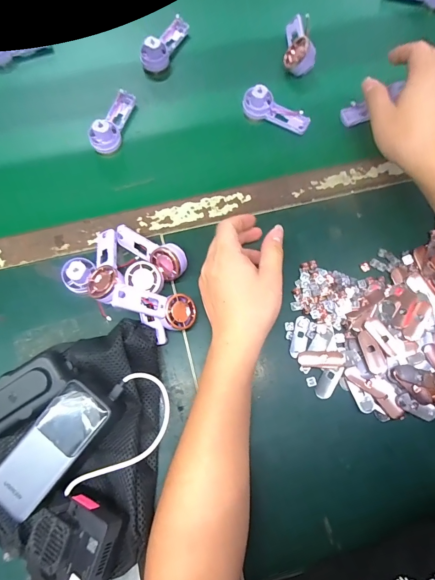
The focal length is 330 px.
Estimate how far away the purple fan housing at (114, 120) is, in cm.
43.7
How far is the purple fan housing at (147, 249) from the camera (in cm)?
39.0
